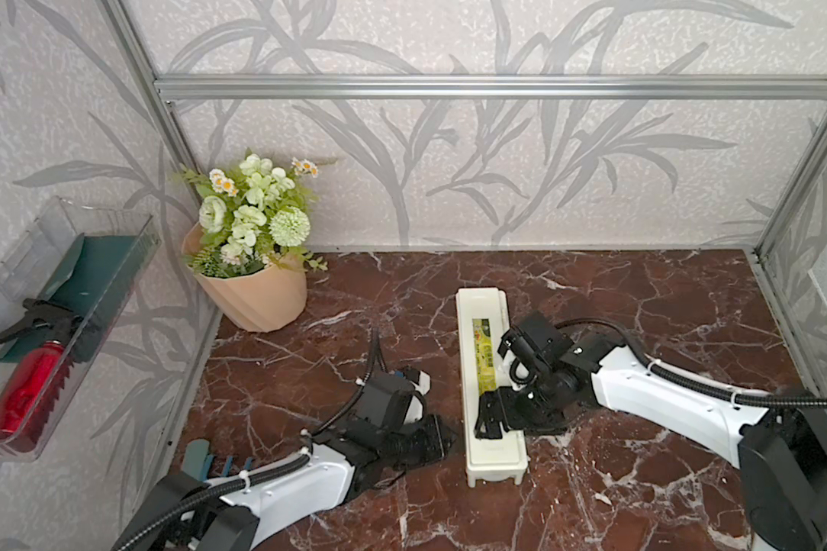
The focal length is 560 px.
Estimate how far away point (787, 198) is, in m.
1.147
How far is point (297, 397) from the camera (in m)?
1.006
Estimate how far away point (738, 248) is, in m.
1.257
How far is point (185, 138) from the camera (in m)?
1.031
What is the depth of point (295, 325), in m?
1.108
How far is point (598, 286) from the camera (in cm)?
117.4
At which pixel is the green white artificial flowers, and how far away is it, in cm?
(252, 219), 88.0 cm
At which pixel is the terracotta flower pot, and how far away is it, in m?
(273, 297), 0.970 m
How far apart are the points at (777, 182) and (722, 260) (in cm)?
18.8
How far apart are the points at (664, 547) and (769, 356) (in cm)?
44.4
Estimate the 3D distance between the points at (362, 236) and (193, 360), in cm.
42.6
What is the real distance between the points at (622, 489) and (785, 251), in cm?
67.5
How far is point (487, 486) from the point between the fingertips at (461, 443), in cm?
8.6
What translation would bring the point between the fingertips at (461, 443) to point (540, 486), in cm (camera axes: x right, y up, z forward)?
12.7, -7.3, 1.3
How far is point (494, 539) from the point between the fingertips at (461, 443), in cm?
15.1
